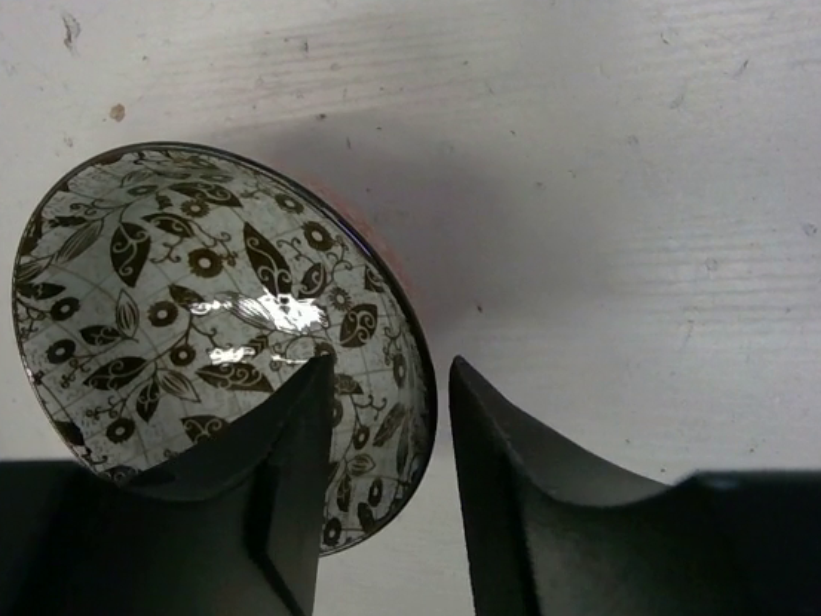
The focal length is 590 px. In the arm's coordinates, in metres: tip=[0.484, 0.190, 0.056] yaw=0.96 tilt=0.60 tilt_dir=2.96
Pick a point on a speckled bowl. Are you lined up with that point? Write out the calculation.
Speckled bowl: at (184, 275)
Where the gripper would land, going straight down: (423, 300)
Gap right in the image: about -0.073 m
Gap up in the image: about 0.009 m
Image right, in the arm's axes = (cos(yaw), sin(yaw)) = (cos(0.96), sin(0.96)) = (0.574, 0.819)
Image up, in the arm's axes = (-sin(yaw), cos(yaw)) = (-0.819, 0.574)
Move = gap right * image right + gap up * image up = -0.073 * (0.574, 0.819) + 0.009 * (-0.819, 0.574) = (-0.049, -0.055) m
Goal = tip + move = (0.484, 0.190) + (-0.049, -0.055) = (0.435, 0.135) m
Length of the move = sqrt((-0.049)^2 + (-0.055)^2) = 0.074 m
Lined up (within 0.02 m)? 0.074 >= 0.02, so no
